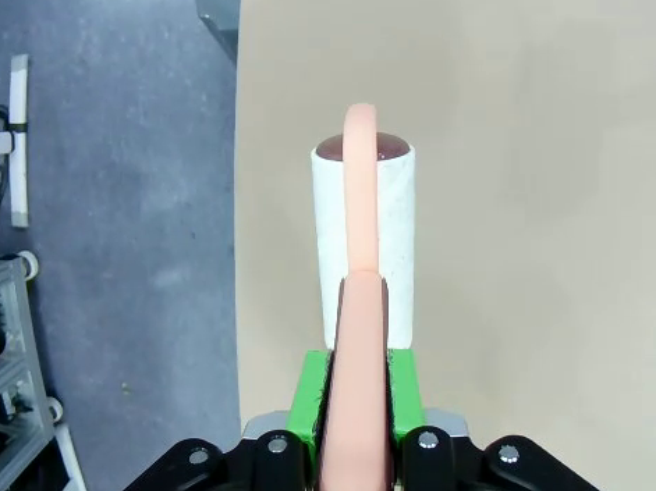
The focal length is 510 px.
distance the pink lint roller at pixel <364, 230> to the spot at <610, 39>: 30.7 centimeters
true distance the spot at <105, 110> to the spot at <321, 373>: 134.5 centimeters
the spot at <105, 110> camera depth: 126.4 centimeters
